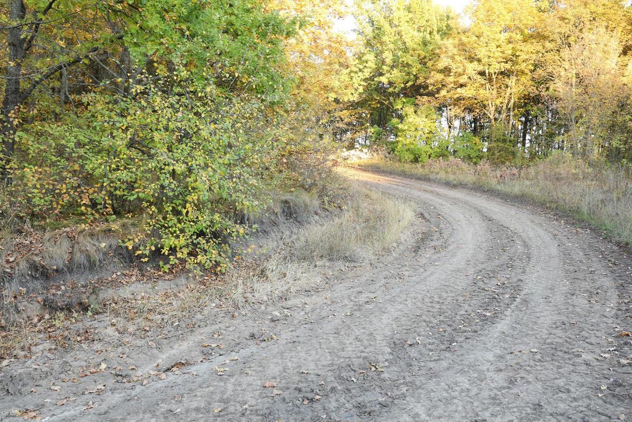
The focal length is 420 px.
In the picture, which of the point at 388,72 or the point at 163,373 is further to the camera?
the point at 388,72

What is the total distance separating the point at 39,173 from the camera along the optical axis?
8.05 metres

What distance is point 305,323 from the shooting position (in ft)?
21.3

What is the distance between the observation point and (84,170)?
25.5ft

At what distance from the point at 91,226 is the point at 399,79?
85.4 feet

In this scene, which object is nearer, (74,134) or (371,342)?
(371,342)

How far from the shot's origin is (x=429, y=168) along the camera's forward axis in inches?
968

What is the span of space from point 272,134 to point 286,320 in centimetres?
373

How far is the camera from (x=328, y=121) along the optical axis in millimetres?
13814

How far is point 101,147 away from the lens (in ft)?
24.9

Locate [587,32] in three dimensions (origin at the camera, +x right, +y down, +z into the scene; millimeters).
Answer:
(12566, -8266, 18170)

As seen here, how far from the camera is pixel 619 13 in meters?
22.1

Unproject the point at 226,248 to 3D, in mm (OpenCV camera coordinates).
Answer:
(-1667, 707, 8105)

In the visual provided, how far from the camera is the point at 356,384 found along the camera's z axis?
15.5ft

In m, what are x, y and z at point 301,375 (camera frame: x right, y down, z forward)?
(-0.15, 1.90, 4.96)

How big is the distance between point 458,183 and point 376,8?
57.3 feet

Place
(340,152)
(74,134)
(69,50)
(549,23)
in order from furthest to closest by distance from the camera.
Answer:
(549,23)
(340,152)
(69,50)
(74,134)

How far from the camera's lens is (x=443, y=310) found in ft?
21.9

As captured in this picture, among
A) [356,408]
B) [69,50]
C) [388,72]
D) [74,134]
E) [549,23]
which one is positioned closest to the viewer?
[356,408]

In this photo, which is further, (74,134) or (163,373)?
(74,134)

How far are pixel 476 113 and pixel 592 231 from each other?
64.0 ft

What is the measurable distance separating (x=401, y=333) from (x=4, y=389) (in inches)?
185

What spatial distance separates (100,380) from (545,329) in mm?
5732
